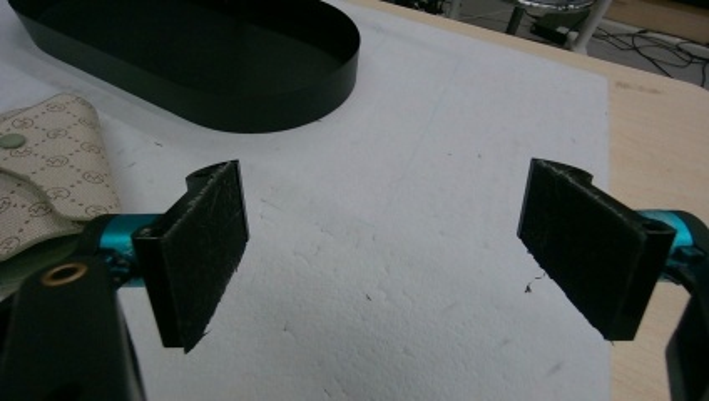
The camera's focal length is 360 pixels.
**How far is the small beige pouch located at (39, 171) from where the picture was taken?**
16.6 centimetres

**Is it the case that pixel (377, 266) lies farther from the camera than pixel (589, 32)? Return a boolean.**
false

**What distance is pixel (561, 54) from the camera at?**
35.9 centimetres

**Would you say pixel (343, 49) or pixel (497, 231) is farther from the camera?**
pixel (343, 49)

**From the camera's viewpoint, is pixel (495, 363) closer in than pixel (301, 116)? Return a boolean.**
true

